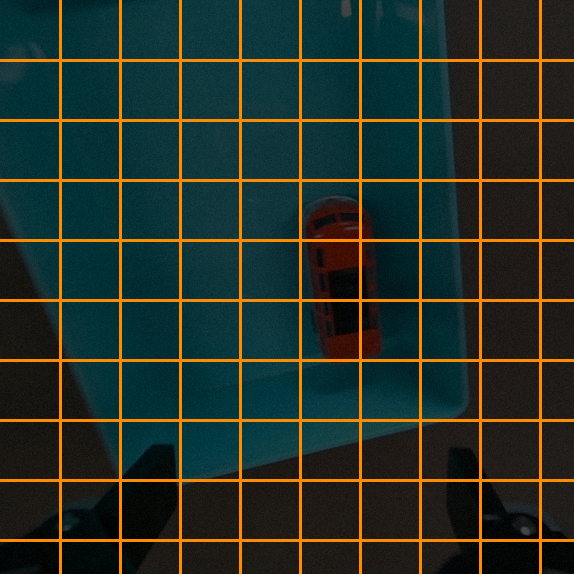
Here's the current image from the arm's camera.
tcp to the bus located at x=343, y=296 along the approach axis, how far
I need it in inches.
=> 7.0 in
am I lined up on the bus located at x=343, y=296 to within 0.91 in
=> no
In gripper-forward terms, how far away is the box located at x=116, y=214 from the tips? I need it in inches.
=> 7.3 in
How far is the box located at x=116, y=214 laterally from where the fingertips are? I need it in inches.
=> 6.1 in to the left
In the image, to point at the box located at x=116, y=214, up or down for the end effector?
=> up
